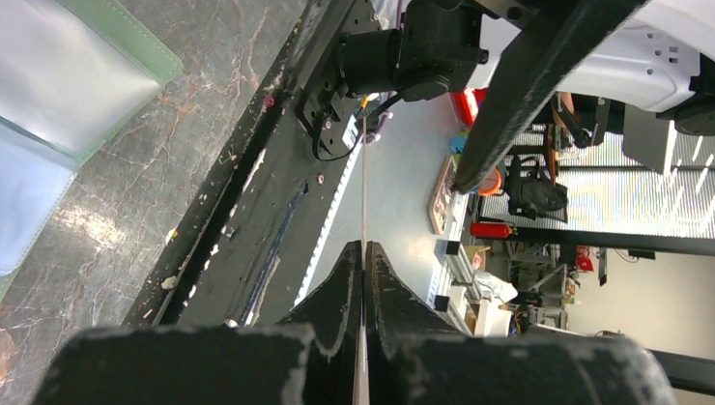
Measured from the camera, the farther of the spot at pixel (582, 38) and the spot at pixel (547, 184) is the spot at pixel (547, 184).
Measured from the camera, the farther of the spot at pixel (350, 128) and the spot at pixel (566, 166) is the spot at pixel (566, 166).
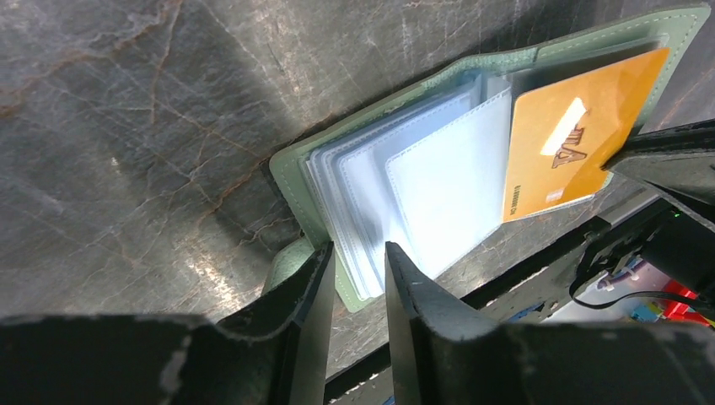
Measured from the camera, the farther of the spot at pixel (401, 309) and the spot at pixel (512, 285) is the spot at pixel (512, 285).
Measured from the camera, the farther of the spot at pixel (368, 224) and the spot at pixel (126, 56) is the spot at pixel (368, 224).
